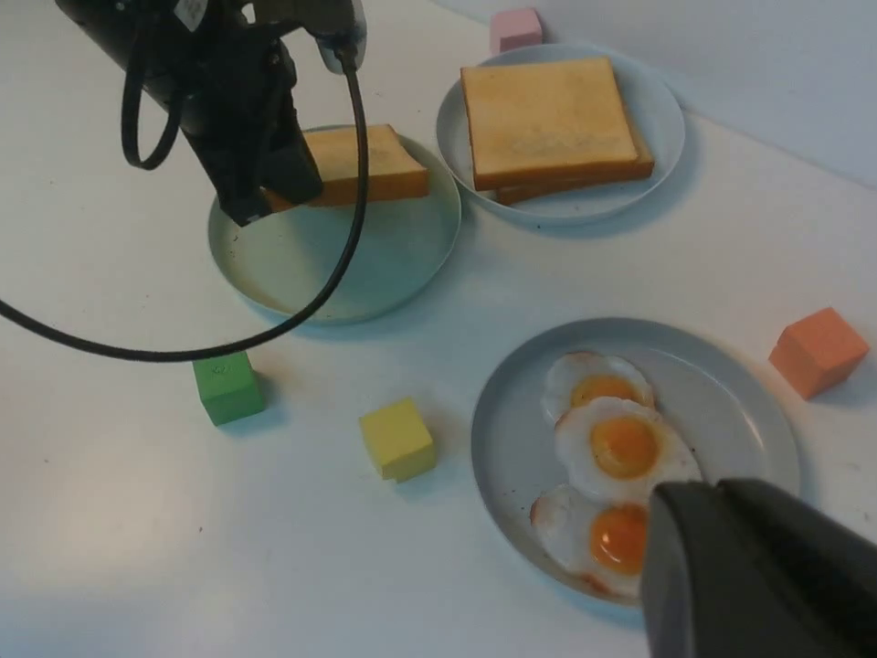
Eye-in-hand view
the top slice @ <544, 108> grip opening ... 114 millimetres
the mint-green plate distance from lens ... 607 millimetres
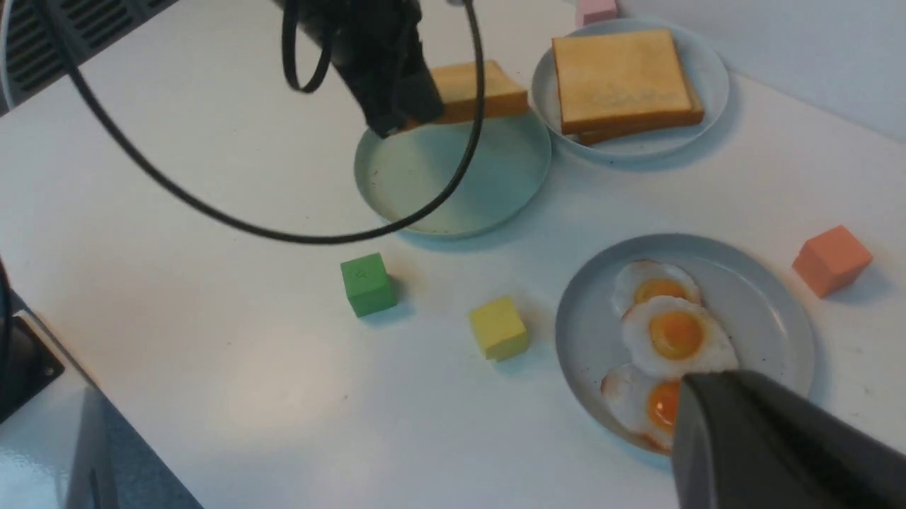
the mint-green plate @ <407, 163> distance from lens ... 621 millimetres
